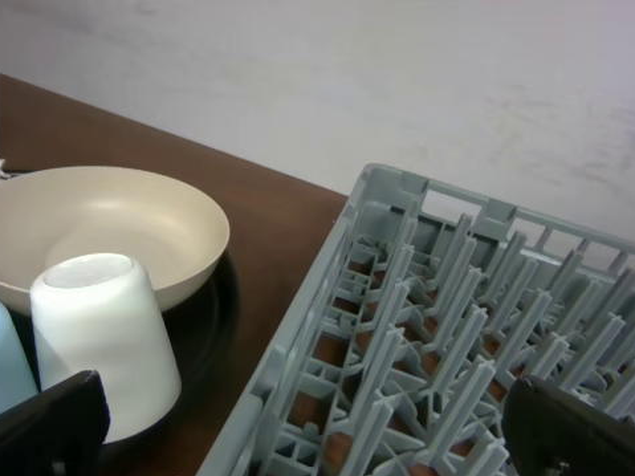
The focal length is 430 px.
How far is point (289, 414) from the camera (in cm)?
28.4
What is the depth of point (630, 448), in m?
0.06
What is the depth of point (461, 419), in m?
0.27
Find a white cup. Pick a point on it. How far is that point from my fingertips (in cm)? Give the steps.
Where the fingertips would meet: pixel (305, 395), depth ≈ 9.5 cm
White cup: pixel (105, 337), depth ≈ 21.7 cm
Forward = object depth − fingertip depth = 21.7 − 9.5 = 12.2 cm
Right of the fingertips ≈ -10.2 cm
Down from the fingertips ≈ 1.6 cm
Straight-line distance = √(forward² + right² + down²) = √(12.2² + (-10.2)² + 1.6²) = 16.0 cm
